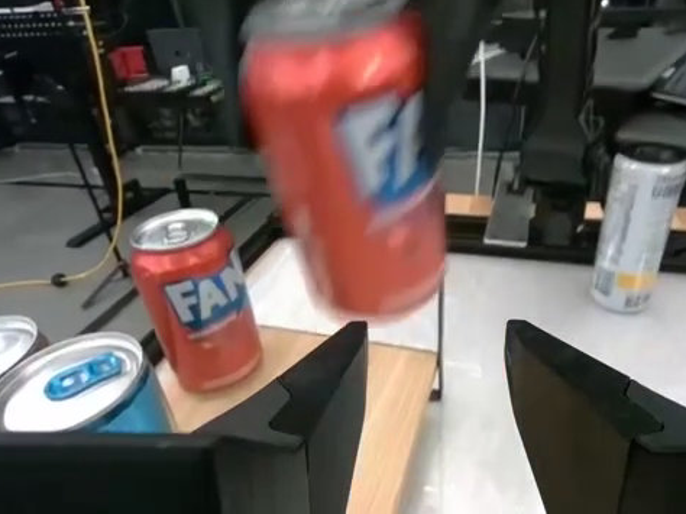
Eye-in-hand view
**Next: the silver can located at (636, 225) or the held can located at (343, 154), which is closer to the camera?**
the held can

